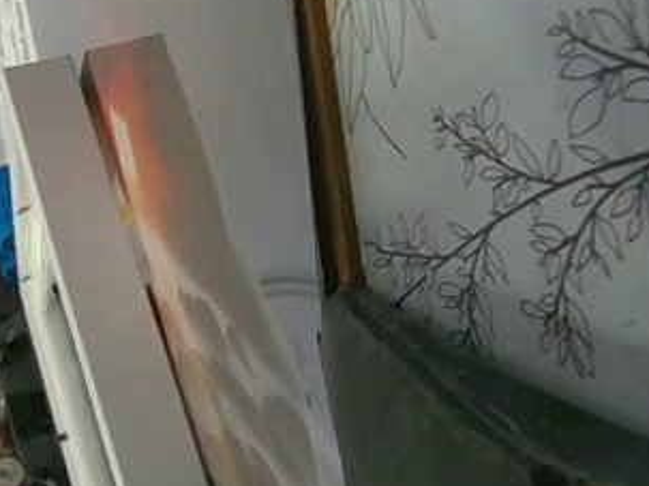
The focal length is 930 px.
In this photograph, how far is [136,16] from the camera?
231 millimetres

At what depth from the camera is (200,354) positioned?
0.862 ft

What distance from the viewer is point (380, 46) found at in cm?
12.7

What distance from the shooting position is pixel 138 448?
28.1cm

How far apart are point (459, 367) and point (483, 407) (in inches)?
0.51

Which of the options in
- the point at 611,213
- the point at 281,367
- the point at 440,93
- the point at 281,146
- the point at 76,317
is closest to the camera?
the point at 611,213

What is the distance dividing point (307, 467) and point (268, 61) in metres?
0.087

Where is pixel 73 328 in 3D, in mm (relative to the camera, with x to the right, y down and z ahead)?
(-81, 28, 293)

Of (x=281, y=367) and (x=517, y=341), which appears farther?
(x=281, y=367)

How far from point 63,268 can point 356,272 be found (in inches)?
6.56

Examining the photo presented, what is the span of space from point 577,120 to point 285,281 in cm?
9.1

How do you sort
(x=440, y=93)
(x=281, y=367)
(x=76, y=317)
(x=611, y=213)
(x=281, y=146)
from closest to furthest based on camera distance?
(x=611, y=213) < (x=440, y=93) < (x=281, y=146) < (x=281, y=367) < (x=76, y=317)

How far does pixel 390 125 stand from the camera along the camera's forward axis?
13.0cm

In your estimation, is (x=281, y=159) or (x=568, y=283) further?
(x=281, y=159)

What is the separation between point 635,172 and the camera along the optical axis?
0.091 meters

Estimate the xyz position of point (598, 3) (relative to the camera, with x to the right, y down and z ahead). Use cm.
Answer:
(2.4, -2.2, 8.9)

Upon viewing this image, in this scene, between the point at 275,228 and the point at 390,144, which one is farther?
the point at 275,228

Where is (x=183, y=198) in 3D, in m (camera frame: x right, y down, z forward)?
(-0.036, -0.011, 0.235)

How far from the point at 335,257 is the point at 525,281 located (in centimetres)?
4.8

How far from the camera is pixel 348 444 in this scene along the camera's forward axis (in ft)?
0.454

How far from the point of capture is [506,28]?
0.334 ft

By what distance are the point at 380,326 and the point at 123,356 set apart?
0.182 m

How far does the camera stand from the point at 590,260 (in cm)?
10.1
